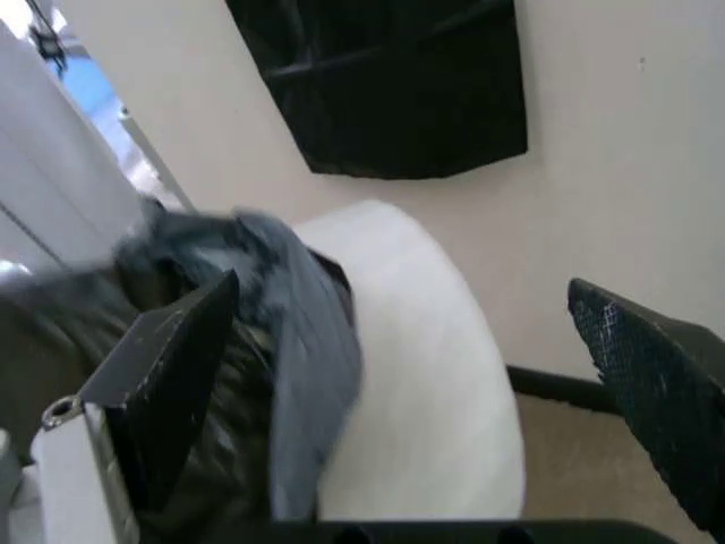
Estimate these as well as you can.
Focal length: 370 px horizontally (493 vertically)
[INFO] the spot at pixel (x=529, y=119) depth value: 365 mm
[INFO] sensor-to-spot at pixel (x=381, y=53) distance: 358 mm
[INFO] the spot at pixel (x=554, y=350) depth (from camera): 566 mm
[INFO] camera proximity the spot at pixel (x=583, y=264) vs the spot at pixel (x=332, y=193): the spot at pixel (x=583, y=264)
[INFO] spatial distance the spot at pixel (x=529, y=119) to the spot at pixel (x=554, y=350): 318 mm
